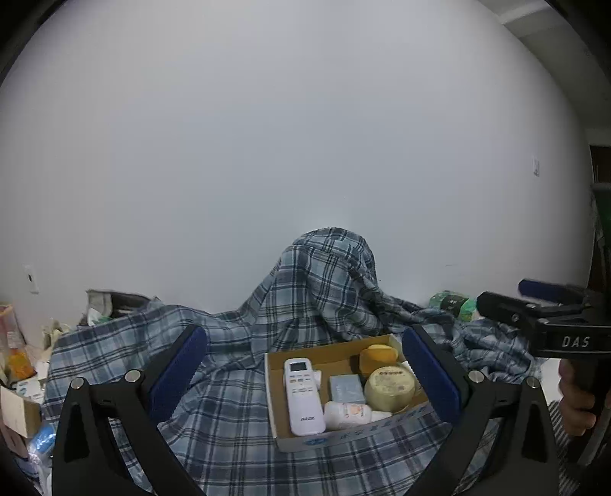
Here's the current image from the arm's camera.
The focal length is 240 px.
1. Is the point at (411, 311) farther from the camera than the point at (249, 412), or is it the other way around?
1: the point at (411, 311)
2: the point at (249, 412)
1: the point at (411, 311)
2. How far away does the point at (136, 319) sit from the point where this was shot?
1: 0.32 m
2: 0.57 m
1: 0.32 m
3. How much distance separates the camera from the point at (288, 371)?
1: 0.15 m
2: 0.32 m
2: 0.32 m
4. Give me the depth of the point at (150, 236).
1: 0.45 m
2: 0.92 m
3: 1.92 m
1: 0.45 m
5. Give the depth of the point at (453, 149) relative to the camera.
1: 0.36 m
2: 0.54 m
3: 0.81 m
2: 0.54 m
6. what is distance of the point at (389, 93) to the camera
1: 2.13 m
2: 1.01 m
3: 0.22 m
4: 0.48 m
4: 0.48 m
7. Estimate the true distance between the point at (136, 319) and the point at (453, 149).
1: 0.63 m
2: 0.88 m
2: 0.88 m
